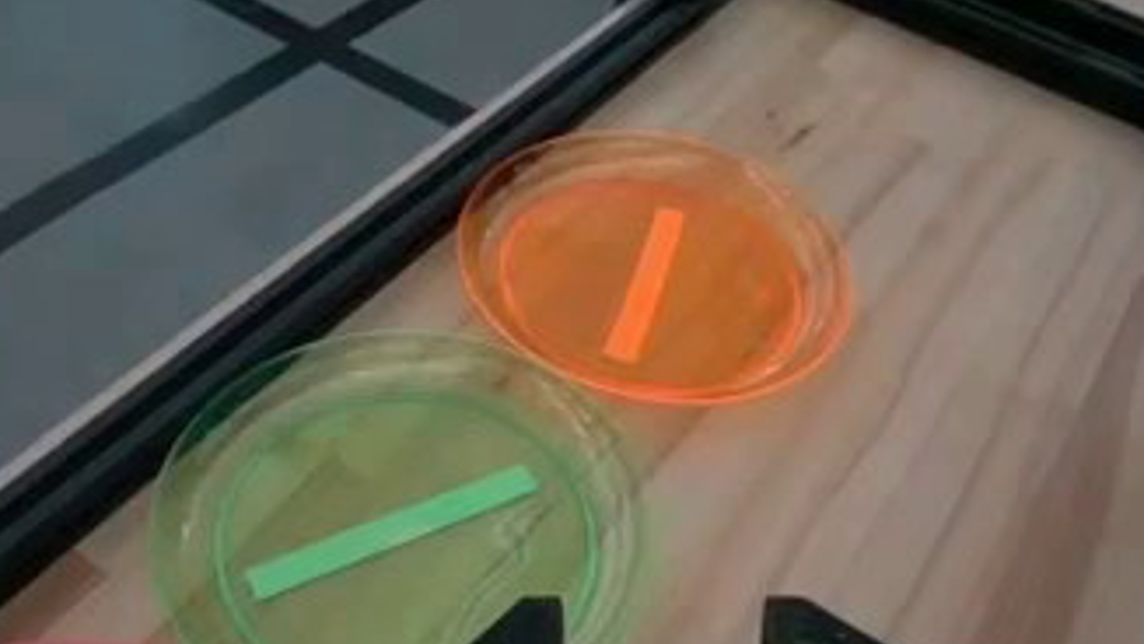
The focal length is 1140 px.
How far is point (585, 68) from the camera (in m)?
0.530
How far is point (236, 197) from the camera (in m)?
1.715
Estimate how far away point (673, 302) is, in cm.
45.2
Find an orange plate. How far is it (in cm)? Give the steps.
Location: (652, 264)
Opposite edges: (463, 269), (844, 269)
Span in the image = 844 - 463 = 381 px
Actual span ≈ 15.9 cm
Depth = focal length * actual span / span in the image = 1140 * 15.9 / 381 = 47.6 cm
